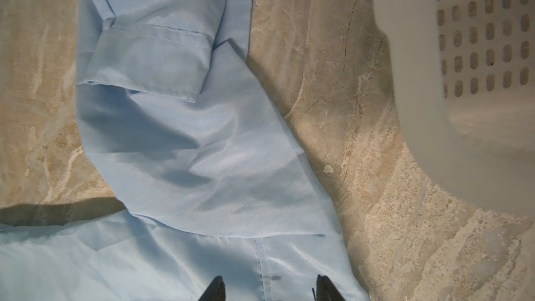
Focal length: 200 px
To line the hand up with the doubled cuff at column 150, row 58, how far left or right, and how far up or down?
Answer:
Go 9.8 cm to the left and 9.4 cm up.
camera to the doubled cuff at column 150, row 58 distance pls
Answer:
Approximately 16.7 cm.
